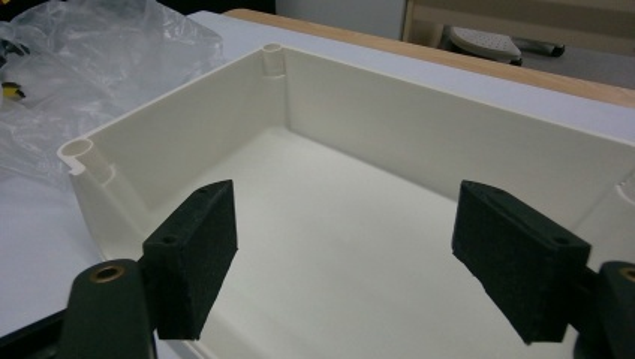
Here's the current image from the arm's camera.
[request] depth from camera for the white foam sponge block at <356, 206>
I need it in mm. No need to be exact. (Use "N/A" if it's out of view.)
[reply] N/A
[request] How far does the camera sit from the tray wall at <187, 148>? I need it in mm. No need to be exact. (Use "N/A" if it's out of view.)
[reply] 257
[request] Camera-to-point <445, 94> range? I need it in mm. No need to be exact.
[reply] 221
